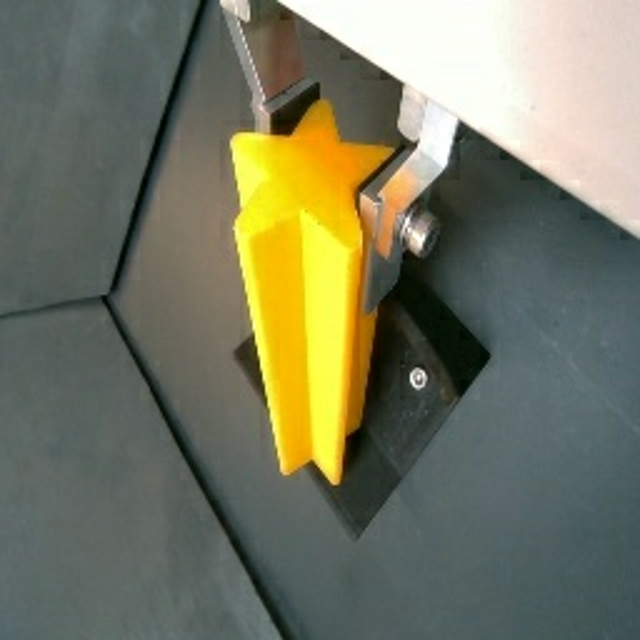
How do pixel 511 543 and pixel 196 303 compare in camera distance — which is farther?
pixel 196 303

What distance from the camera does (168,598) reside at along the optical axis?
0.309 m

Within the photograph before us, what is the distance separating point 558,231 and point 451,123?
0.131m

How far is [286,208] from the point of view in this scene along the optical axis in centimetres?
11.8

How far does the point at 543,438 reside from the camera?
0.661 feet

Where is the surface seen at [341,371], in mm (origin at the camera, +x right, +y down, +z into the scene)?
(11, 15, 150)

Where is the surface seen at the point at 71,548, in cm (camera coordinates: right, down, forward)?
(-20.2, 14.4, 32.3)

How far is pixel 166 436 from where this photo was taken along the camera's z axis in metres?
0.356

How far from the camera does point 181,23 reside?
0.996 ft

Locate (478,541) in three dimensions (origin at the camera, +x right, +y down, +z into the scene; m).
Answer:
(0.096, 0.096, 0.223)

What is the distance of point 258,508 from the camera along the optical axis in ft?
1.037

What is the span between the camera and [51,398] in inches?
14.64

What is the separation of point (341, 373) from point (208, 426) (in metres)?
0.222

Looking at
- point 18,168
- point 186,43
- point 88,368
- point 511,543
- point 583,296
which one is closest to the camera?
point 583,296

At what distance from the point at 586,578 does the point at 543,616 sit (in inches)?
1.11

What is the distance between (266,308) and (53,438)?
32.7cm

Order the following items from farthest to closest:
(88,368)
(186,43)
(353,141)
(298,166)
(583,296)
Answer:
(88,368) → (186,43) → (353,141) → (583,296) → (298,166)

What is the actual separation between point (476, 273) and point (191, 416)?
0.258 meters

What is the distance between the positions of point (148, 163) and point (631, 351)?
1.208 ft

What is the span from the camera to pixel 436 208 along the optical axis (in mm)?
222

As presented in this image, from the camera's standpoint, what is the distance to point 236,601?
1.008ft

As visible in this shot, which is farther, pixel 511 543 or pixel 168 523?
pixel 168 523

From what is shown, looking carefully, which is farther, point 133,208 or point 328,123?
point 133,208
